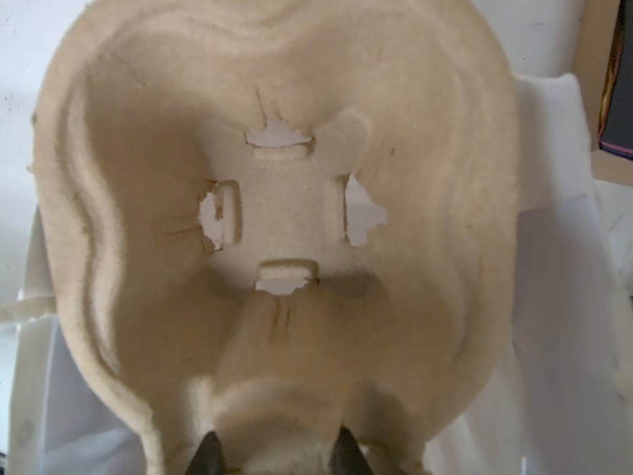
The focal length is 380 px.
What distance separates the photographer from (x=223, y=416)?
86 millimetres

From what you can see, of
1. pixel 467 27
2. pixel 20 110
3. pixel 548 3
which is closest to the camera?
pixel 467 27

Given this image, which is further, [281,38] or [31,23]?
[31,23]

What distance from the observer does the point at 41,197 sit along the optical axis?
0.074 meters

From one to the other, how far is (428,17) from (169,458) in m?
0.103

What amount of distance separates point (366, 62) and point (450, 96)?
19 millimetres

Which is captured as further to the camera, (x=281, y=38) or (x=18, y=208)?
(x=18, y=208)

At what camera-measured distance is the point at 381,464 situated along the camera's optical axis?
8.7 cm

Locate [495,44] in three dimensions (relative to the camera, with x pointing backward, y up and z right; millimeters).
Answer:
(-73, 33, 32)

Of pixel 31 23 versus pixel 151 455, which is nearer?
pixel 151 455

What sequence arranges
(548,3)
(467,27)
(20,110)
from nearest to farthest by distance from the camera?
(467,27), (548,3), (20,110)

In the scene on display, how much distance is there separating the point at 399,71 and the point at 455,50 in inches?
0.50

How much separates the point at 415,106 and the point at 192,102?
5.3 cm

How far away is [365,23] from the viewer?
0.246 ft

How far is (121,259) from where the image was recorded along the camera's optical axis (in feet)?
0.266

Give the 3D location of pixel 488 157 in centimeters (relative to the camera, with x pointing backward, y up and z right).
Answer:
(-7.6, 1.4, 3.2)

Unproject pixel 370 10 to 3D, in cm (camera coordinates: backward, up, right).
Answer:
(-7.3, 4.0, 1.0)

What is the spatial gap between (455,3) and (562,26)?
35.1 cm

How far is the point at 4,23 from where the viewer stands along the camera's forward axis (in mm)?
372

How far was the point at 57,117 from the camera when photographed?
0.071 meters

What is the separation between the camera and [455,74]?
75 millimetres

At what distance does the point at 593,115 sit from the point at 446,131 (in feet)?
0.910

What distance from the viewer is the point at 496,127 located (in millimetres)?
74
